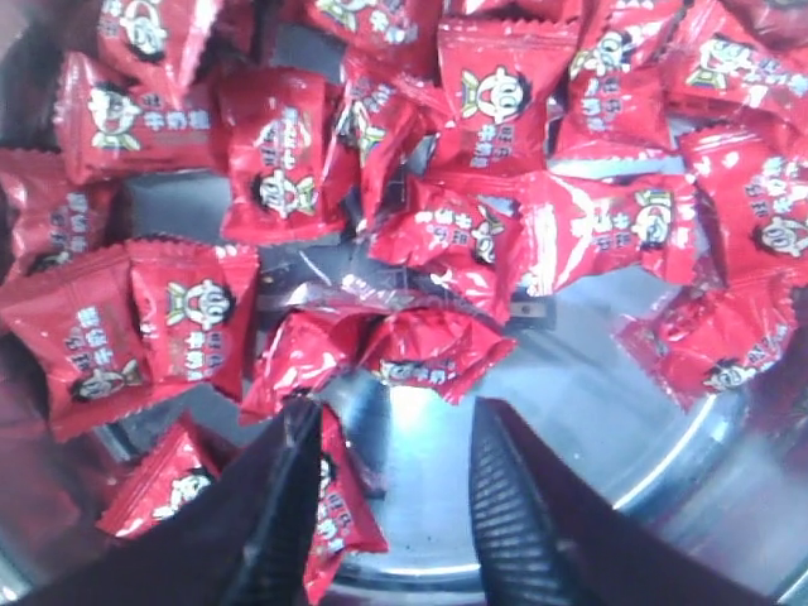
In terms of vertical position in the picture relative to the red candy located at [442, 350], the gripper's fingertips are further down.
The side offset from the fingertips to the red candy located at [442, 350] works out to 0.011 m to the right.
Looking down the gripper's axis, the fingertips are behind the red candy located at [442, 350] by 0.036 m.
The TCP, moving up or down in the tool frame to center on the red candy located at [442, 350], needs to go 0.001 m up.
